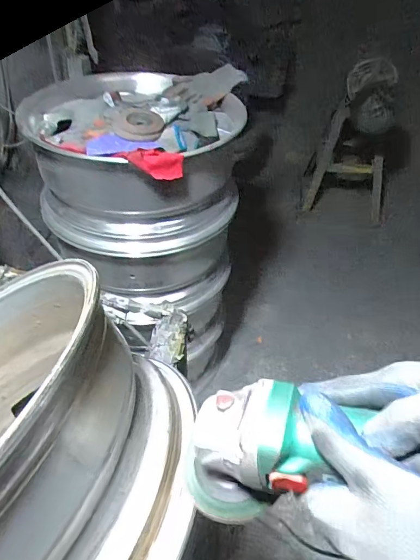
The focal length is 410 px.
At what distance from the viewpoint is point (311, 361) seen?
143.1cm

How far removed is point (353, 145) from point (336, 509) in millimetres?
1947

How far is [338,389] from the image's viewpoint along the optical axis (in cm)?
32.7

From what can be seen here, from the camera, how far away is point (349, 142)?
192.5cm

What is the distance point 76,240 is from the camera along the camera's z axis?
34.67 inches

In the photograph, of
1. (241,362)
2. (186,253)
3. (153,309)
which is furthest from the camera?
(241,362)

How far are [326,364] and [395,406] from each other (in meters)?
1.231

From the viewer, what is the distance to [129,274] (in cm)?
93.4

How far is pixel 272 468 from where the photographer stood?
0.296 meters

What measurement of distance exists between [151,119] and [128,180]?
146mm

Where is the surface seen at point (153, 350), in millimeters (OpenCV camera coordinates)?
(-81, 102, 586)

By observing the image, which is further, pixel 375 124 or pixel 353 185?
pixel 353 185

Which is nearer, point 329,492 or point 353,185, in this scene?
point 329,492

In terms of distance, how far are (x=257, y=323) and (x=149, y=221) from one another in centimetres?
72.1

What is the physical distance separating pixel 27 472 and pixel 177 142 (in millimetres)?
649

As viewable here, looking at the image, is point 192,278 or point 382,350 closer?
point 192,278

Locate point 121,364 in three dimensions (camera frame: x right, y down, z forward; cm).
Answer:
(-8.6, 8.3, 39.6)

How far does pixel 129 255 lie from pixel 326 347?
88.1cm

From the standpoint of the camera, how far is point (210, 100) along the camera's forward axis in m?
0.941

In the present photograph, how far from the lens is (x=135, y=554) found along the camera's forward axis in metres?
0.325

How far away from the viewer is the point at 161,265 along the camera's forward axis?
0.930 meters

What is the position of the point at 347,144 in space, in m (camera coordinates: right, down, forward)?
(0.654, -0.647, 1.934)

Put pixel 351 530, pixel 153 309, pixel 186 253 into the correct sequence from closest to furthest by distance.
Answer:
pixel 351 530
pixel 153 309
pixel 186 253
